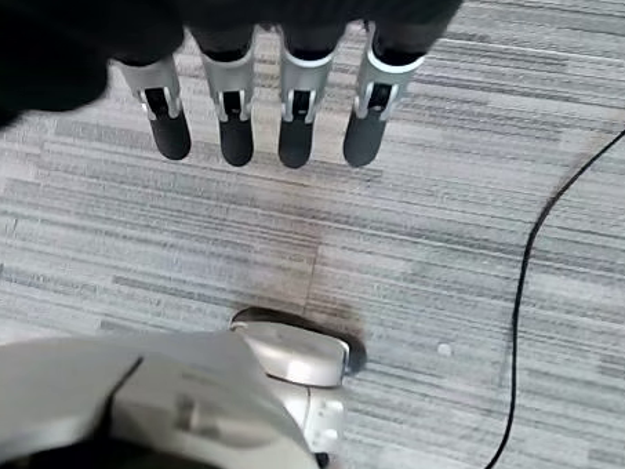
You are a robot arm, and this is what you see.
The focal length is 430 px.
Tell me the distance from the camera to the surface at (272, 178). Measure in centimetres. Leave out the unit.

60.3

Check if the surface at (363, 461) is closer to camera than the surface at (232, 146). (yes/no)

No

Is the camera closer to the surface at (203, 51) than to the surface at (115, 232)? (yes/no)

Yes

What's the distance from my viewpoint to the surface at (251, 3) in centimetres? Leave out the unit.

8.2

How far is the surface at (203, 51) away from the surface at (232, 146) in centimetres? Leave out the unit.

5.6

